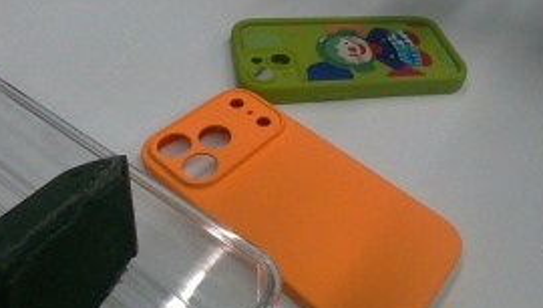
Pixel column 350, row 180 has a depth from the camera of twenty-one centimetres.
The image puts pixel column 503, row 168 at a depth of twenty-four centimetres.
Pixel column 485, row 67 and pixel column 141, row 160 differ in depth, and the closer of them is pixel column 141, row 160.
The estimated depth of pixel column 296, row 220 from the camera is twenty centimetres.
